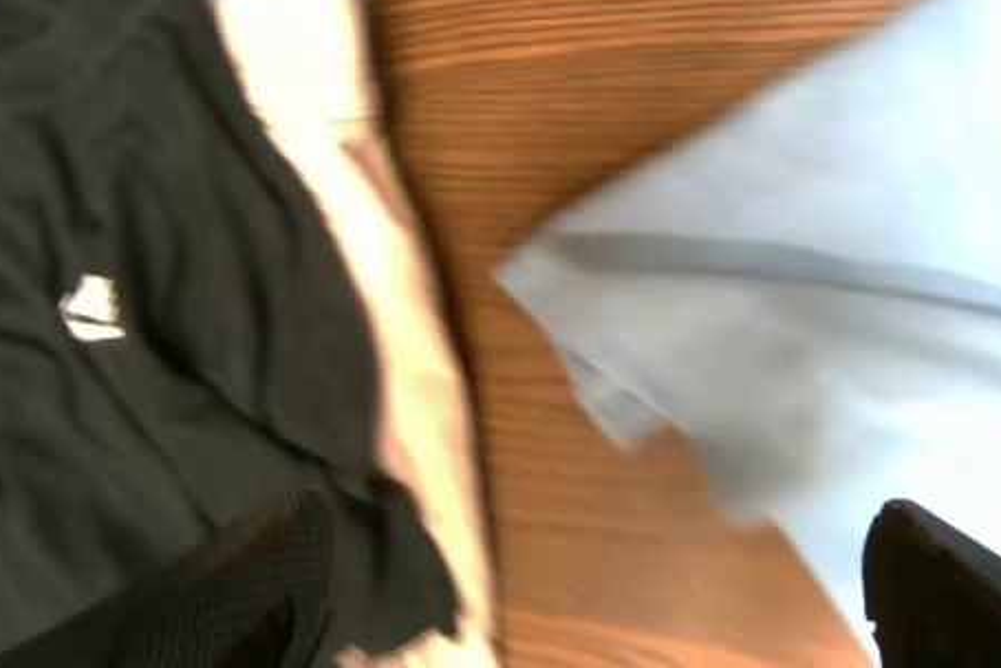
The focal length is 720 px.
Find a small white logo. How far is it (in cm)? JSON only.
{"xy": [89, 311], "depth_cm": 24.0}
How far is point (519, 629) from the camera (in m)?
0.28
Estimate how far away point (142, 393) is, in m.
0.24
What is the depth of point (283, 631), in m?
0.08
